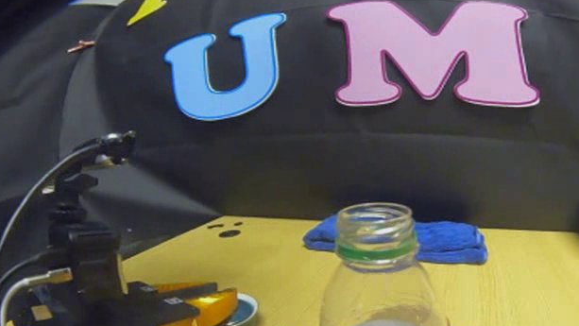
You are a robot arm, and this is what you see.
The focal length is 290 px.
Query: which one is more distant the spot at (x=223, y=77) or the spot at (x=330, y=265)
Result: the spot at (x=223, y=77)
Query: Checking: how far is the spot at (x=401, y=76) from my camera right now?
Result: 0.471 metres
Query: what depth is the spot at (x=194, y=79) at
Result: 0.635 metres
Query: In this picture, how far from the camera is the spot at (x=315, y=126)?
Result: 0.594 metres
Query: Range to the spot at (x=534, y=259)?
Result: 0.344 metres
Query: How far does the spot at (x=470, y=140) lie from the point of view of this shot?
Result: 0.464 metres
